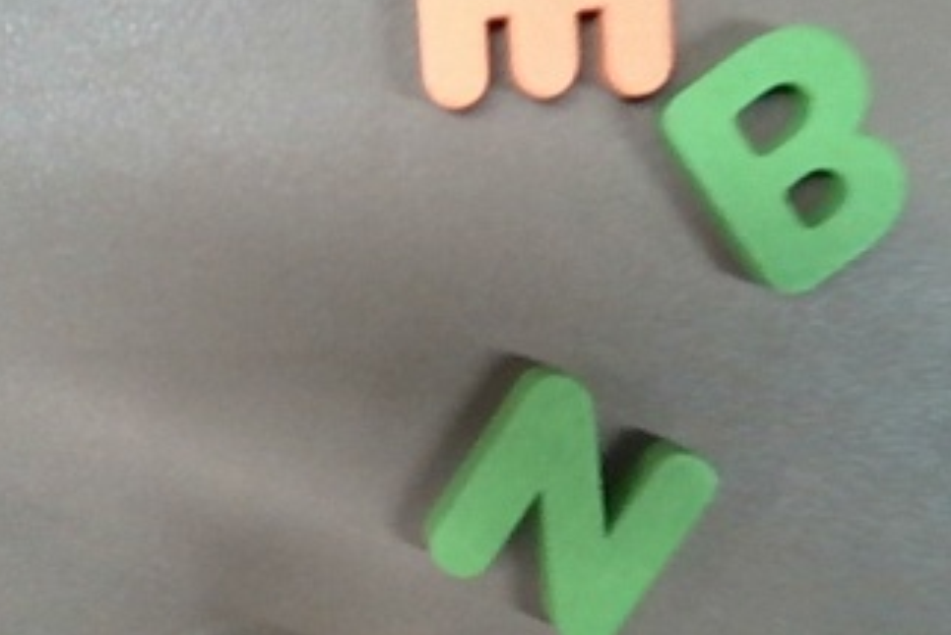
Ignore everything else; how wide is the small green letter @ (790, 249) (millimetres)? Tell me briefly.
Best guess: 23 millimetres.

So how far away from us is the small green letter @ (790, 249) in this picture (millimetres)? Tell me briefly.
Maybe 150 millimetres.

